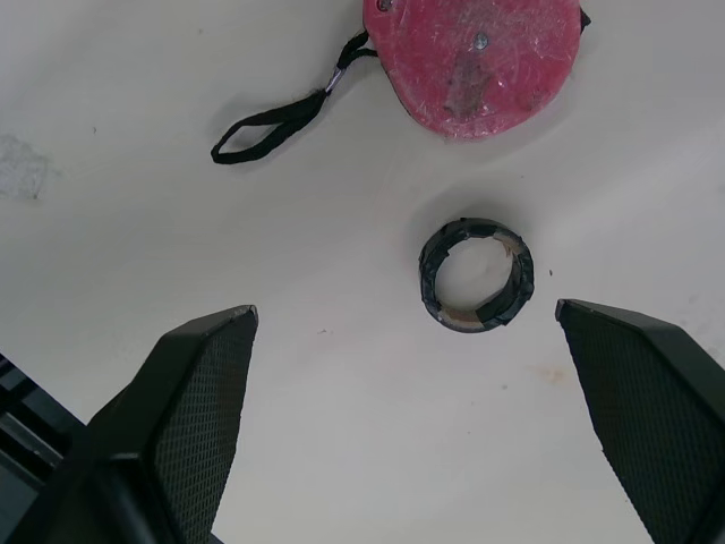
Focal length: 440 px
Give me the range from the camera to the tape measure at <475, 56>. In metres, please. Somewhere near 0.133 m.
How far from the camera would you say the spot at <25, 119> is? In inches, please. Approximately 6.3 in.
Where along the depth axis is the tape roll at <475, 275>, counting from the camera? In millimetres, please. Estimated at 177 mm.
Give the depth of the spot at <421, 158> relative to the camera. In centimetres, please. That's 16.4 cm.
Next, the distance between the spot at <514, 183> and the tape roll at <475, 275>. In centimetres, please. Around 3.9 cm, point to point.
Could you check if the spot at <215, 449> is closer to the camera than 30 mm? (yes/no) no
